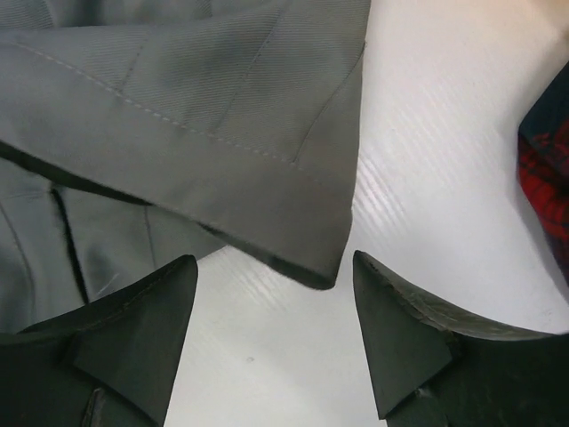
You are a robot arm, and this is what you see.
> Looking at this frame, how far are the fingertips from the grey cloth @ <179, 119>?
About 7.9 centimeters from the grey cloth @ <179, 119>.
